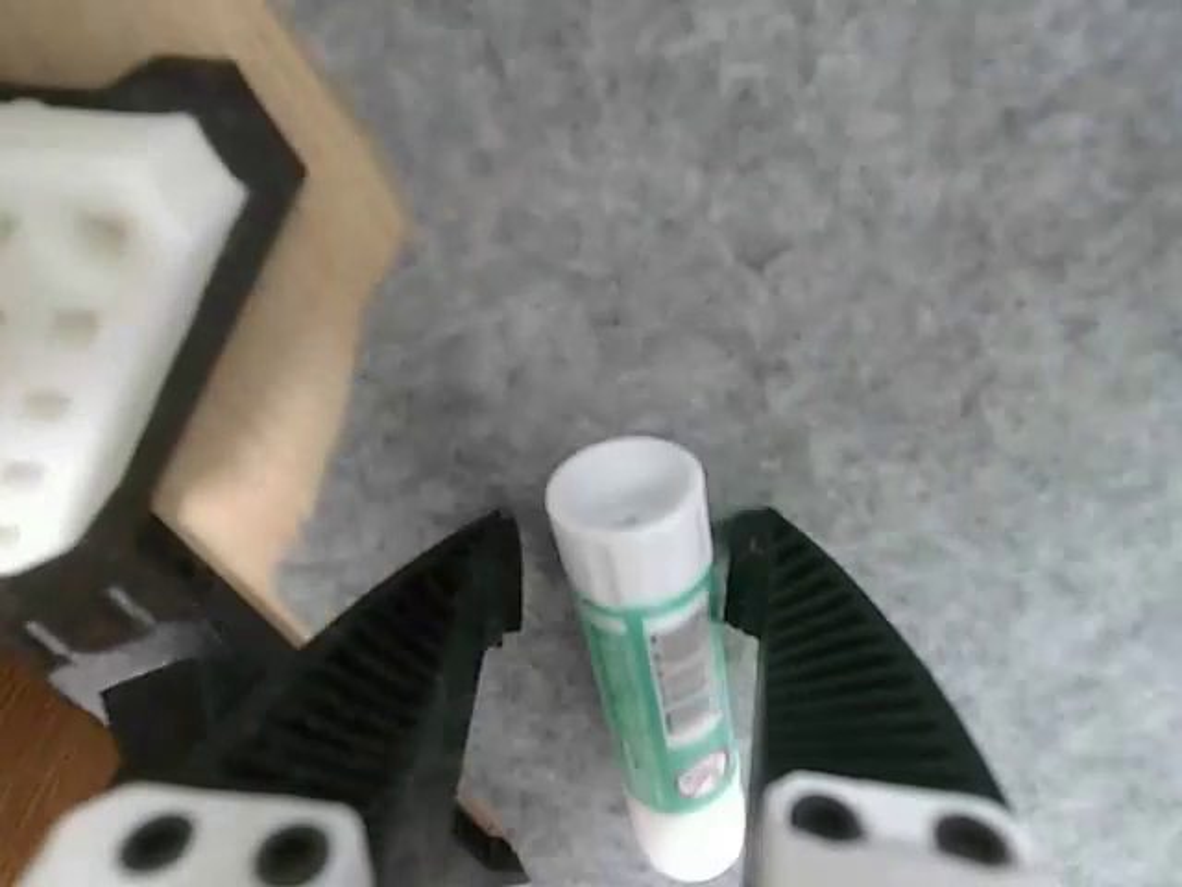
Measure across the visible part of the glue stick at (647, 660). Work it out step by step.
Physical size ≈ 1.8 cm
Edges: (594, 667), (721, 652)
Size in pixels = sqrt((721 - 594)^2 + (667 - 652)^2) = 128 px
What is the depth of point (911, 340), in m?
0.102
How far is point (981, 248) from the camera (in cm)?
9.6
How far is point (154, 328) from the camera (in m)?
0.088
